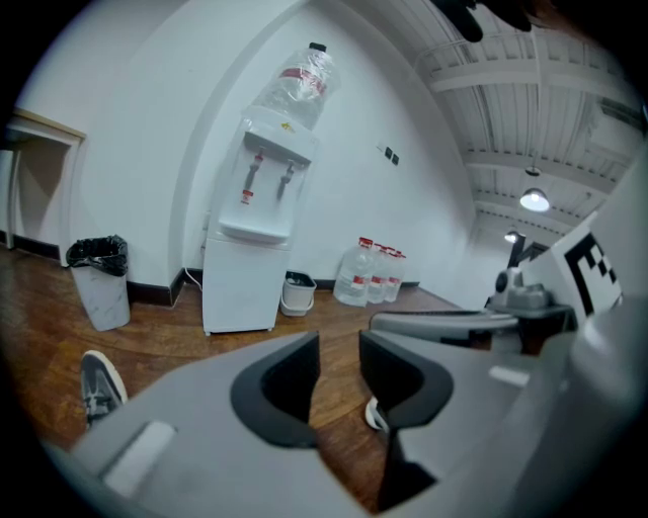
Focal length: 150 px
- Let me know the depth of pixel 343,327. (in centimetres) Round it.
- It's 79 centimetres away.
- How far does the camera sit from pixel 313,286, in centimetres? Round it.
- That's 78 centimetres.
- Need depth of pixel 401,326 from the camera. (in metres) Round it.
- Somewhere near 0.09 metres.
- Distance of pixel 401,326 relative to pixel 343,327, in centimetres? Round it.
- 78 centimetres or so.
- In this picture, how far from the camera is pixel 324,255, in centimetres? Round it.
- The depth is 113 centimetres.
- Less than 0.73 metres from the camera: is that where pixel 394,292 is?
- No
